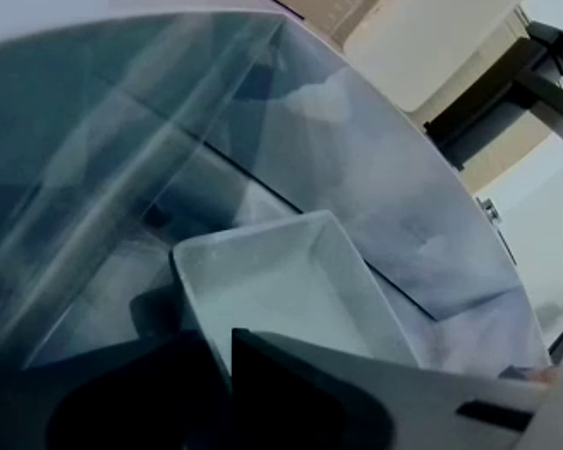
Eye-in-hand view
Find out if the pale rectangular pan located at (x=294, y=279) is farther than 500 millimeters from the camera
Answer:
No
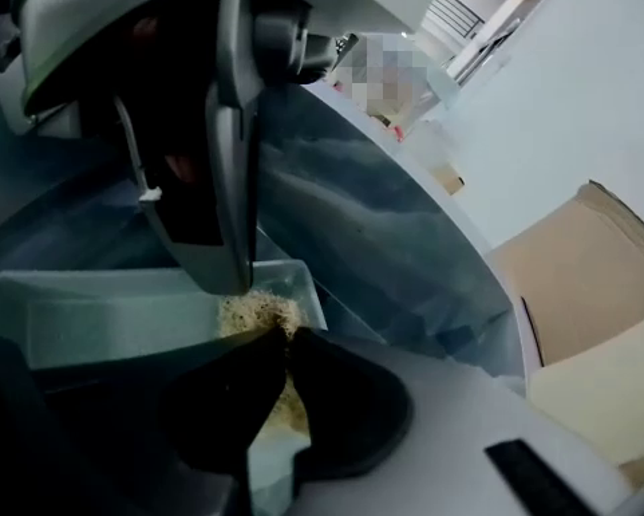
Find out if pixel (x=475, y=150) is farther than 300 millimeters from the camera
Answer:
Yes
